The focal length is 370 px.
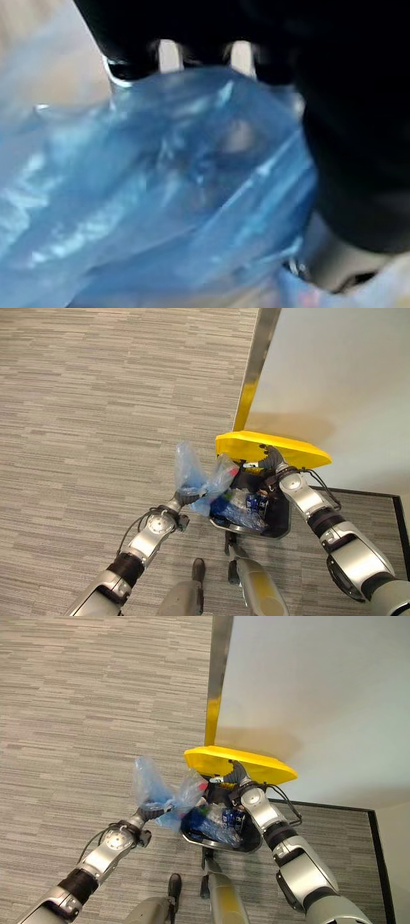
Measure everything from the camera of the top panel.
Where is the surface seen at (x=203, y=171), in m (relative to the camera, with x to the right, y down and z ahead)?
(0.000, 0.006, 0.118)

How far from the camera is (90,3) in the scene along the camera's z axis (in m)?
0.091

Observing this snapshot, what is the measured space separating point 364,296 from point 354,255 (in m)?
0.091

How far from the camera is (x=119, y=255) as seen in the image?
0.434ft

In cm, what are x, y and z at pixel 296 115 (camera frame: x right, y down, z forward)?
(2.7, -1.1, 11.0)

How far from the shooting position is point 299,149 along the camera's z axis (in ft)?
0.357

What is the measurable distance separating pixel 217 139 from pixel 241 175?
0.045 feet

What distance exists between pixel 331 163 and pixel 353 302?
0.109m

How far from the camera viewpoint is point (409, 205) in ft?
0.190

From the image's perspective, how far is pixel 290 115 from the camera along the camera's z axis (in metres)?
0.112

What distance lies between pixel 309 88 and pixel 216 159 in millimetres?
62

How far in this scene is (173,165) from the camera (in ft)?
0.395

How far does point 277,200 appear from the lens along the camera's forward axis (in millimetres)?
110

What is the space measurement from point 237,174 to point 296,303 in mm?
65

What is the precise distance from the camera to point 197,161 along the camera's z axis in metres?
0.119

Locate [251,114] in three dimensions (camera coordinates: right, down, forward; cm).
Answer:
(1.5, -1.2, 11.9)

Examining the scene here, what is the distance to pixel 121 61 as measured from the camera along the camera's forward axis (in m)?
0.124
